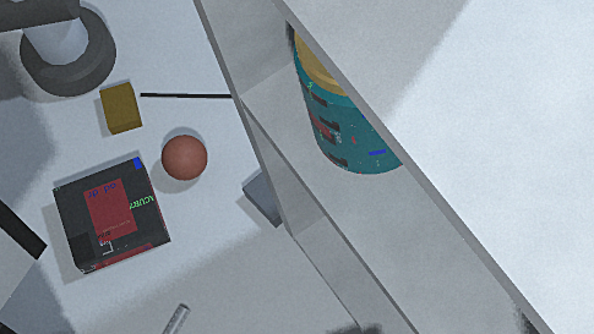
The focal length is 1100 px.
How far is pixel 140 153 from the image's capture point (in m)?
1.06

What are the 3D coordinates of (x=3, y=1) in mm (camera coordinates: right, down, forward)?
(-252, -142, 970)

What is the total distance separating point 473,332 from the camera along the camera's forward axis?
0.65m

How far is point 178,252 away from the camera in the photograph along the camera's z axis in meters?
1.02

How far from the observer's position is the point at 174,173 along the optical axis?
1017 millimetres

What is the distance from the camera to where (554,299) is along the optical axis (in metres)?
0.38

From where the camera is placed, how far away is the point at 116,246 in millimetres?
997

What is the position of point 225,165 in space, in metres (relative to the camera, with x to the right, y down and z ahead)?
(-0.067, -0.001, 1.046)

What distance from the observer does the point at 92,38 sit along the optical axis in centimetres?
108.0

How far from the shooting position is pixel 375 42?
42.7 cm

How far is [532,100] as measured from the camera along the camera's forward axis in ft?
1.34
